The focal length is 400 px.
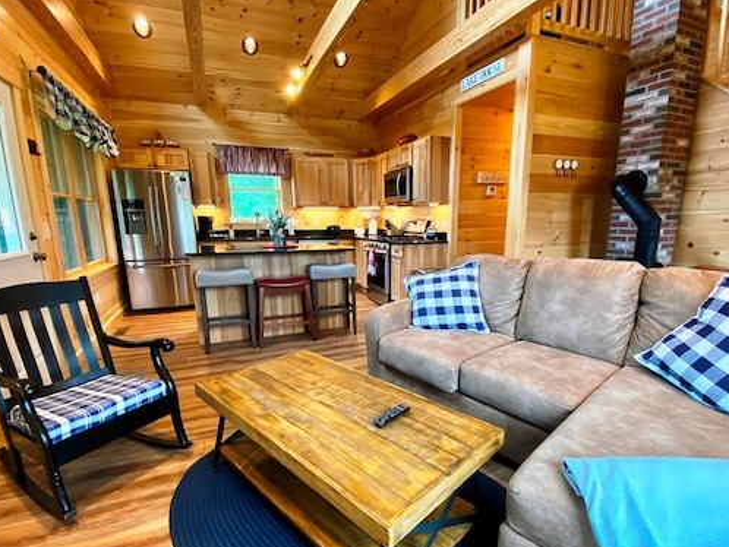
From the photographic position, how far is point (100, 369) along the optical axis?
2278 millimetres

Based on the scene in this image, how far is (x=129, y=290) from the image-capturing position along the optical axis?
207 inches

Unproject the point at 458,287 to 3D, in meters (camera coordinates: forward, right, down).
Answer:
(2.59, 0.63, 0.10)

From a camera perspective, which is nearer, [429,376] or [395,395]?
[395,395]

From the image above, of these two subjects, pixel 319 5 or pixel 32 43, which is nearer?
pixel 32 43

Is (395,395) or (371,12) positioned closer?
(395,395)

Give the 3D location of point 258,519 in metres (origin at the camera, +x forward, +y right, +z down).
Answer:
(1.62, -0.44, 1.04)

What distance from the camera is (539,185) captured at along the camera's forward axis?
154 inches

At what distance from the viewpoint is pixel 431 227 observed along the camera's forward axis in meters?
5.60

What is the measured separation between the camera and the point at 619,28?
4153 mm

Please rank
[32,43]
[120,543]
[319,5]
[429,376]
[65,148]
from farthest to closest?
[319,5] → [65,148] → [32,43] → [429,376] → [120,543]

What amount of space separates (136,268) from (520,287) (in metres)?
4.74

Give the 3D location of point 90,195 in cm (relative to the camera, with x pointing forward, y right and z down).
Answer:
(478, -315, -88)

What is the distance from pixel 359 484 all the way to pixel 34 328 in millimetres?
1975

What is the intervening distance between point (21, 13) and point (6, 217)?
161 centimetres

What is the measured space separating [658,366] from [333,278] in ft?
9.47

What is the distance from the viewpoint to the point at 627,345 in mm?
1968

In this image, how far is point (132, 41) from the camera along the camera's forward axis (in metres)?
5.29

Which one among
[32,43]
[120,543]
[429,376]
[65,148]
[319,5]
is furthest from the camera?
[319,5]

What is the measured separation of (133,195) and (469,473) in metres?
5.29

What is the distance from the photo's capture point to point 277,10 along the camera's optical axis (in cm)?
533

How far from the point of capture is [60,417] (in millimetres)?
1714

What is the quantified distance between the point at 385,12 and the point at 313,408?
5777mm
